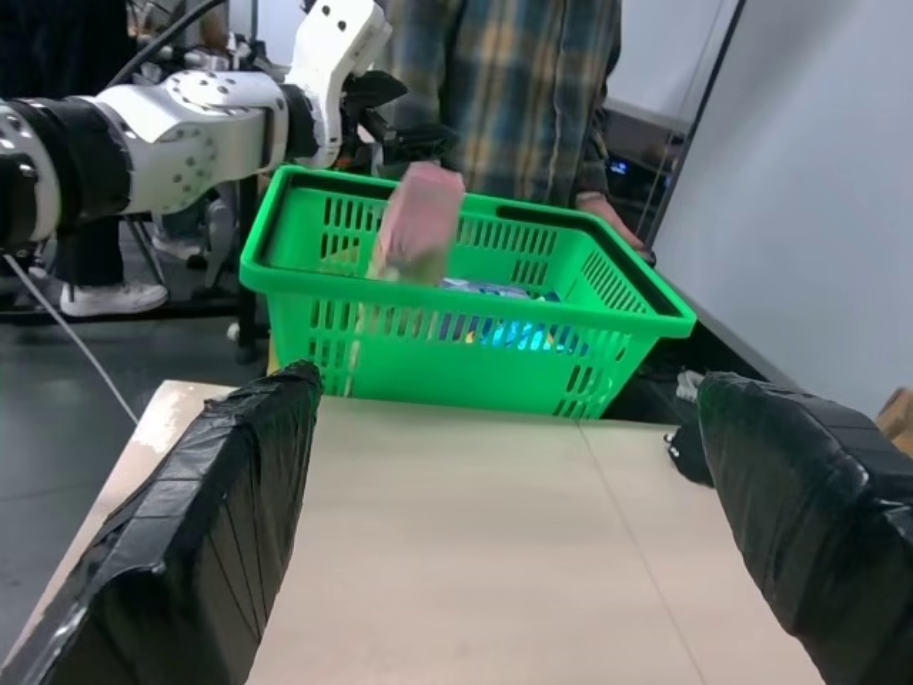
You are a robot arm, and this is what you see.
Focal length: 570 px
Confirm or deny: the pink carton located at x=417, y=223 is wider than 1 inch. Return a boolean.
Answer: True
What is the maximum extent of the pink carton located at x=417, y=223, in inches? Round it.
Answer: That's around 4 inches.
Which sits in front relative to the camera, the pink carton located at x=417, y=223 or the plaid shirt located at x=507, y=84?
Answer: The closer one is the pink carton.
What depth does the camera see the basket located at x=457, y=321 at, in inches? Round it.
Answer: About 20 inches from the camera.
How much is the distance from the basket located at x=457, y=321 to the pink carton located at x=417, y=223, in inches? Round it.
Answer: Straight line: 4 inches.
